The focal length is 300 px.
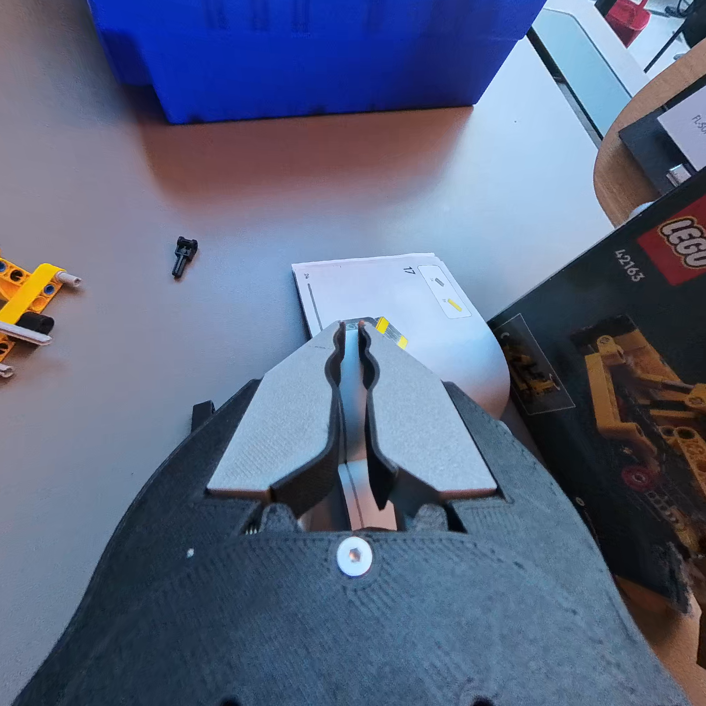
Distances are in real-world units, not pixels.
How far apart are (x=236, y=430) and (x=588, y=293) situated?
0.141m

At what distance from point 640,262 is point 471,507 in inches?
4.19

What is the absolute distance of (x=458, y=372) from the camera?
154 mm

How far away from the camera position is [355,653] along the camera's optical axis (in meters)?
0.040

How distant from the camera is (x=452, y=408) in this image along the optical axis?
0.085 m

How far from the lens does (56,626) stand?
108mm

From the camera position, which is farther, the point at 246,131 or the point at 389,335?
the point at 246,131

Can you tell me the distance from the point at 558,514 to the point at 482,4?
29.3 centimetres

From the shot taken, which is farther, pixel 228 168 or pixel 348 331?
pixel 228 168

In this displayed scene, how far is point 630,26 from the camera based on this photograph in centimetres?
174.7

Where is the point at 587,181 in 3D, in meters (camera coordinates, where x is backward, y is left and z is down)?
(-0.277, -0.219, -0.161)

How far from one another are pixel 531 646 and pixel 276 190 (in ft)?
0.746

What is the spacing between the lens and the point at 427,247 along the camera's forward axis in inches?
8.20

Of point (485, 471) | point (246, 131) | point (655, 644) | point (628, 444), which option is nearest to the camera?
point (485, 471)

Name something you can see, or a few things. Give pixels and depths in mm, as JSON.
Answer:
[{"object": "open instruction booklet", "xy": [382, 290], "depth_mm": 174}, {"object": "blue bin", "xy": [305, 57], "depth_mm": 184}, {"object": "partly built yellow assembly", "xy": [22, 302], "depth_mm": 133}, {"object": "black lego box", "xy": [630, 382], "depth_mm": 117}, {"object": "round wooden table", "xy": [619, 179], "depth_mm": 172}, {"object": "black pin", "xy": [183, 256], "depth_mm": 162}]

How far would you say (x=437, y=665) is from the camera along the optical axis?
0.039 meters

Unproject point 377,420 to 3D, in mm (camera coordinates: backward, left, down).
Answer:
(-80, -7, 18)

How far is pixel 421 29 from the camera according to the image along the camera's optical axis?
192 mm
